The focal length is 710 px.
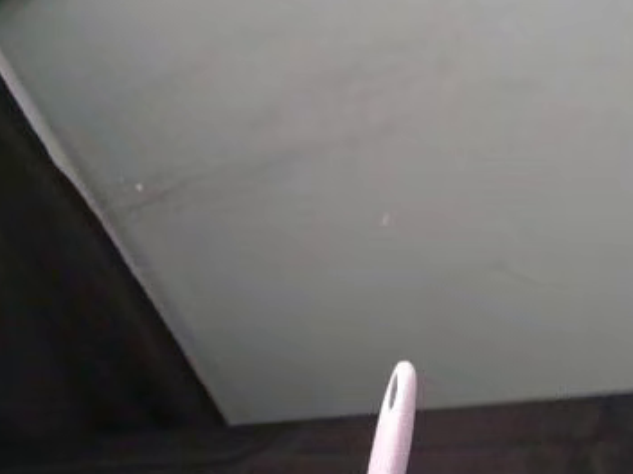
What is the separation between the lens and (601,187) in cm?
69.4

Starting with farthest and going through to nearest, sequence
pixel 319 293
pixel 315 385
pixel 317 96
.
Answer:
pixel 315 385 > pixel 319 293 > pixel 317 96

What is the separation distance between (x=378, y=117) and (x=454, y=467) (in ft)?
1.386

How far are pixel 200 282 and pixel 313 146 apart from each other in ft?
0.986

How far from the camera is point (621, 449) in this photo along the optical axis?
0.387 metres

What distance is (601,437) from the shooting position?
0.401 metres

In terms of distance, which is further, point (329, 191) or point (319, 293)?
point (319, 293)

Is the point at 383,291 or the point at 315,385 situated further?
the point at 315,385

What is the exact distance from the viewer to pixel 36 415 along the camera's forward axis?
0.988 meters

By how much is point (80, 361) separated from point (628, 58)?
805mm

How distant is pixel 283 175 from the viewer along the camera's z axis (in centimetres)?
84.7

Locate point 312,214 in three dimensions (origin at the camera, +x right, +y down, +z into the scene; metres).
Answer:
(-0.006, -0.027, 0.856)

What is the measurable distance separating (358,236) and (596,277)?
0.875 ft

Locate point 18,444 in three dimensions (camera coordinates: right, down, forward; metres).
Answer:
(-0.354, 0.247, 0.834)

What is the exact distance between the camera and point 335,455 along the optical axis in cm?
50.3

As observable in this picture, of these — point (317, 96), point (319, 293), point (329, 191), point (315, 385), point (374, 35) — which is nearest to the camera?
point (374, 35)

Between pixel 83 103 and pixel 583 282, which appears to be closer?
pixel 583 282

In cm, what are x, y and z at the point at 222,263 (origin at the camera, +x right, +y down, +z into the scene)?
(-12.8, 3.5, 96.0)

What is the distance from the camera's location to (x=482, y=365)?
2.808 feet

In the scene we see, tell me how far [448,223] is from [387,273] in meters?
0.109

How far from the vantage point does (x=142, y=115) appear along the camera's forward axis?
897 mm

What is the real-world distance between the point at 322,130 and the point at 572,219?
0.929 feet

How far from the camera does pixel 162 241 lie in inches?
39.10
